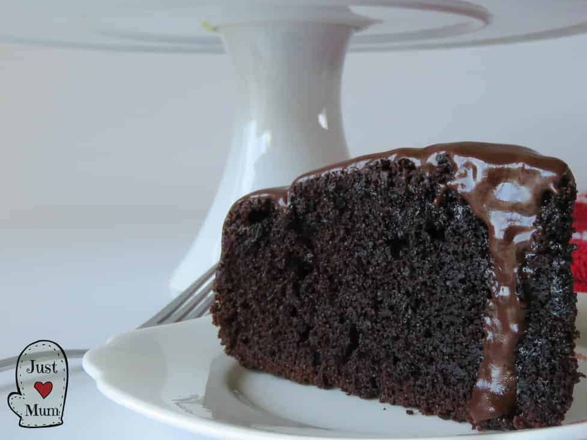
the cake stand base located at column 275, row 117 long side ... 5 inches
